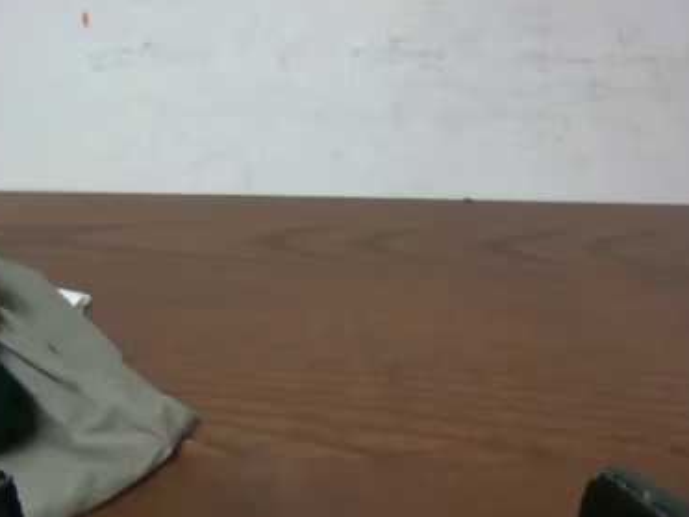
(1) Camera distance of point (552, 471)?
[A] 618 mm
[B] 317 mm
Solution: [B]
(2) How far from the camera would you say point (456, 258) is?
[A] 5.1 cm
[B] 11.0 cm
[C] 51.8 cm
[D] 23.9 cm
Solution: [C]
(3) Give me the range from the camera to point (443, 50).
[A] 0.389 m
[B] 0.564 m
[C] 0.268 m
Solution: [B]
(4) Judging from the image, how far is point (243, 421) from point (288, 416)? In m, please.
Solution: 0.026 m
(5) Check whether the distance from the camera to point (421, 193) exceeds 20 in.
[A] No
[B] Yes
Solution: [B]
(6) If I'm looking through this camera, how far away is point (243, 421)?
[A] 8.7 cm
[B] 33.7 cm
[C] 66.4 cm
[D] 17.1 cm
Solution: [B]
